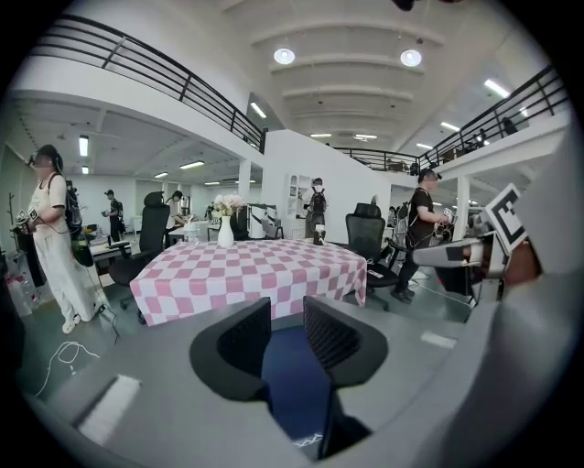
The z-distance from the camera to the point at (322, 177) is 349 cm.
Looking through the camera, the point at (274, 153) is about 382 cm away.
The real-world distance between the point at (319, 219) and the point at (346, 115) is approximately 543 cm.
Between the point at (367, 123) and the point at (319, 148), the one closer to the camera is the point at (319, 148).
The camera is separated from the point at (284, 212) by 360 cm.
